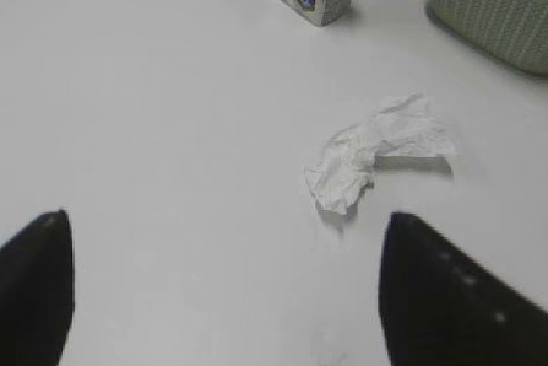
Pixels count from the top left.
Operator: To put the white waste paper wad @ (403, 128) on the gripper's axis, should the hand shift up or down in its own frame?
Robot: down
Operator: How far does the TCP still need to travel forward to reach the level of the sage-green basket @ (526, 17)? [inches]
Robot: 13.6
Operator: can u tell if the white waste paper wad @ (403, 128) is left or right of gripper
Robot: right
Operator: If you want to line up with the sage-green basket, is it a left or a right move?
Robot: right
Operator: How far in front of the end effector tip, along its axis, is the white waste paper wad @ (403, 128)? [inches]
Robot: 11.6
